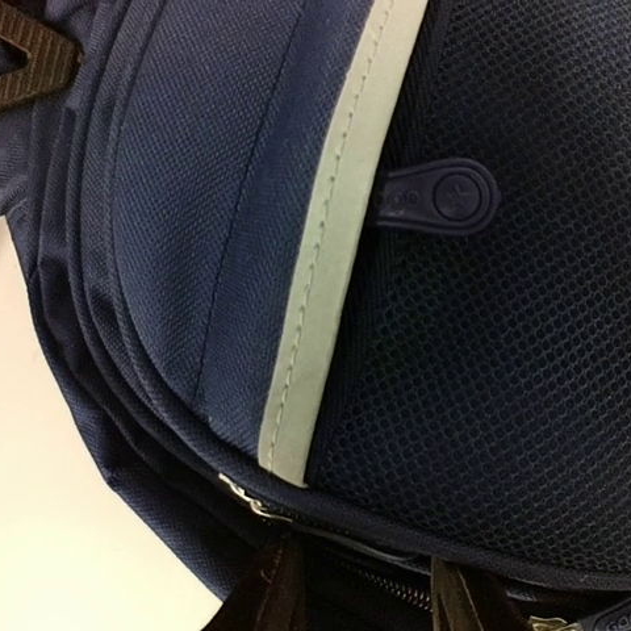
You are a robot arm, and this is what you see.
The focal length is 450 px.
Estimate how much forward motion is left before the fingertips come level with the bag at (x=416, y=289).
Approx. 1.5 centimetres

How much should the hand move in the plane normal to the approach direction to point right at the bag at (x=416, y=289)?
0.5 centimetres to the right; 5.5 centimetres up

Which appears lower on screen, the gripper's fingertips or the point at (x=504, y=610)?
The point at (x=504, y=610)

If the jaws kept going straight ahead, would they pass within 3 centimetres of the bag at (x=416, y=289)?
Nope

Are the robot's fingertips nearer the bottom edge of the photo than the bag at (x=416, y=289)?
Yep

